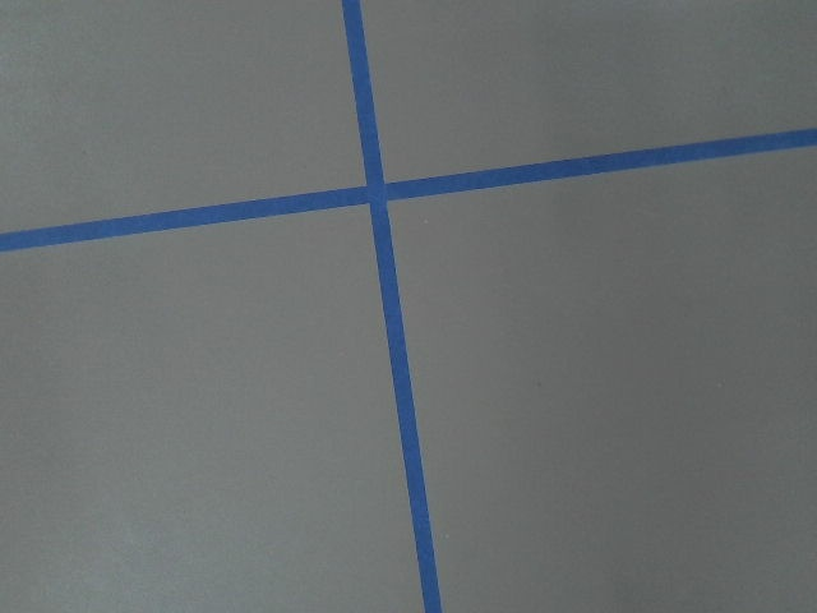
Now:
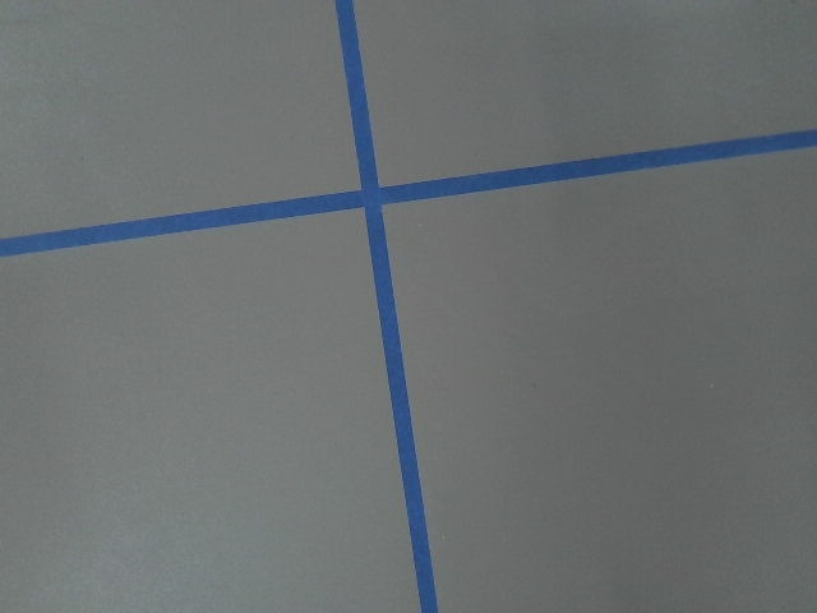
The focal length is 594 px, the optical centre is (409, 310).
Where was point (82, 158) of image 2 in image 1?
[84, 153]
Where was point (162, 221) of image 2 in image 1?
[165, 216]
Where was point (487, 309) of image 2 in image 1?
[492, 307]
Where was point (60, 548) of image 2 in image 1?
[61, 546]
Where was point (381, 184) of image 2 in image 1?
[386, 180]
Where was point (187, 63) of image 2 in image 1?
[190, 56]
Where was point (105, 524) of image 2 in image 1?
[106, 522]
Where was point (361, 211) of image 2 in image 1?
[367, 207]
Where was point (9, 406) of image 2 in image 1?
[9, 403]
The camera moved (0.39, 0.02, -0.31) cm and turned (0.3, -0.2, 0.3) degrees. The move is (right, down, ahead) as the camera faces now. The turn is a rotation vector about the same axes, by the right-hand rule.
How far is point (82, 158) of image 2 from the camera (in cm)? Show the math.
In image 1: (84, 153)
Lens distortion: small
With the camera's turn undone = (84, 153) rotated by (-0.3, 0.2, -0.3) degrees = (86, 158)
Disparity in x = 86 - 82 = 4 px, too small to triangulate
Estimated depth ≈ 33.7 cm
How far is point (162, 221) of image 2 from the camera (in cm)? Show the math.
In image 1: (165, 216)
Lens distortion: small
With the camera's turn undone = (165, 216) rotated by (-0.3, 0.2, -0.3) degrees = (167, 221)
Disparity in x = 167 - 162 = 5 px, too small to triangulate
Estimated depth ≈ 33.9 cm
